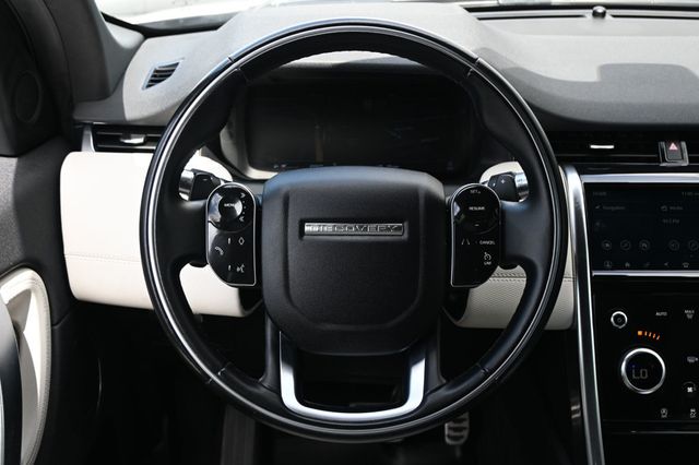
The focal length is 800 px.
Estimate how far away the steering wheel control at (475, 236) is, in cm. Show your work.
Endpoints: (475, 184), (475, 287)
Physical size ≈ 9.3 cm
Apparent size = 287 - 184 = 103 px
Distance = focal length × physical size / apparent size = 800 × 9.3 / 103 = 72.2 cm
